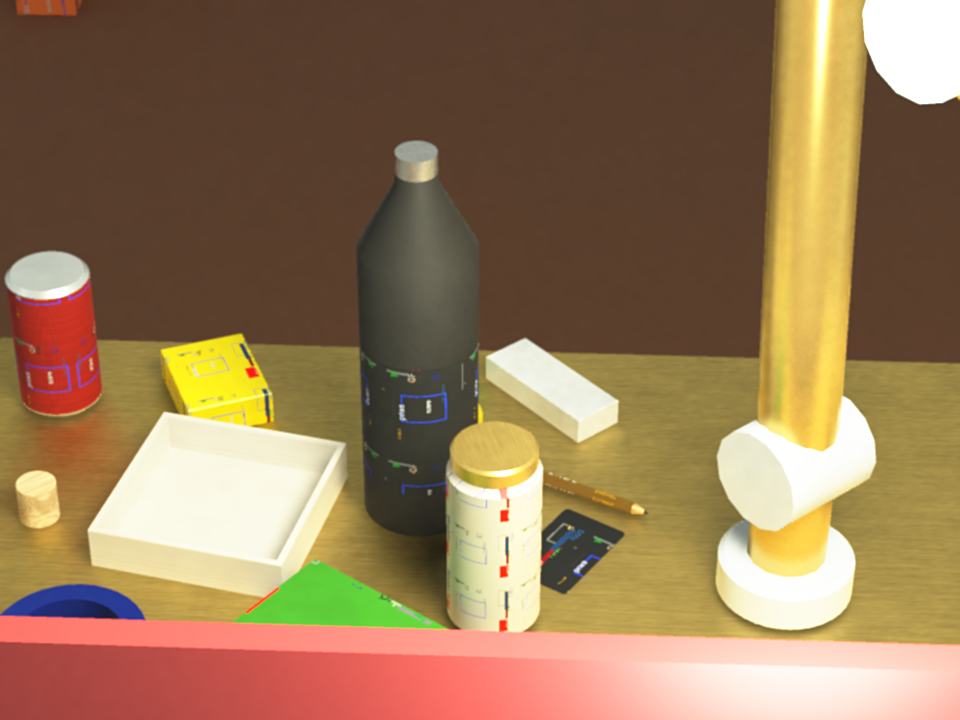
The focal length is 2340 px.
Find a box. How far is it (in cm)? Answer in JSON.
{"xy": [218, 382], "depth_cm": 188.9}
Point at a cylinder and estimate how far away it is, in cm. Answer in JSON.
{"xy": [37, 499], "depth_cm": 176.5}
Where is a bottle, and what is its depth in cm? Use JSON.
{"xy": [415, 344], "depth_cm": 167.3}
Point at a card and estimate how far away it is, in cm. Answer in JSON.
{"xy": [573, 549], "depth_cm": 176.2}
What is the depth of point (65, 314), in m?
1.841
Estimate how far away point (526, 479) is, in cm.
160.5
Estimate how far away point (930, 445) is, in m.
1.870
